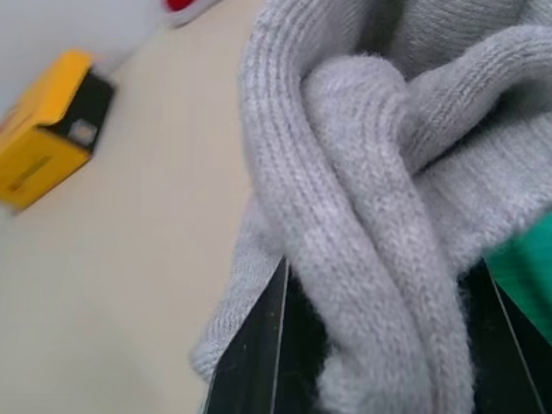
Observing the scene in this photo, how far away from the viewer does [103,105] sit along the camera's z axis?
69.1cm

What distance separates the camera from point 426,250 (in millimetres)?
59

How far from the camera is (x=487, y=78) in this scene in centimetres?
6.4

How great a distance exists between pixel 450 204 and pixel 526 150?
0.01m

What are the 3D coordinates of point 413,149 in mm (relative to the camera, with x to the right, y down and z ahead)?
(18, -8, 71)

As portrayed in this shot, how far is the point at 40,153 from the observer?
0.64 metres

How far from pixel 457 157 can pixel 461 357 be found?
0.090ft

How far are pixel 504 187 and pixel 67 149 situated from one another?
631 mm

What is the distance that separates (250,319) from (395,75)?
37 mm

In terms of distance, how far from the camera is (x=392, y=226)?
6.0 cm

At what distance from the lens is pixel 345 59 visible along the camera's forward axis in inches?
2.90

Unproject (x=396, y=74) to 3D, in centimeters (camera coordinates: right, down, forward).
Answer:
(1.7, -1.8, 7.2)

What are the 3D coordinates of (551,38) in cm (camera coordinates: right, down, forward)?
(3.3, -2.0, 6.1)

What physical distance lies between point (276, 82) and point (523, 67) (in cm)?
3.0

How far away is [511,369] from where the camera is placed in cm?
5.6

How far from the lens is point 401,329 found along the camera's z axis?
57 mm

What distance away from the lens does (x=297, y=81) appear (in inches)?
2.66

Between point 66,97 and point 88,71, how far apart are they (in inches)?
2.44
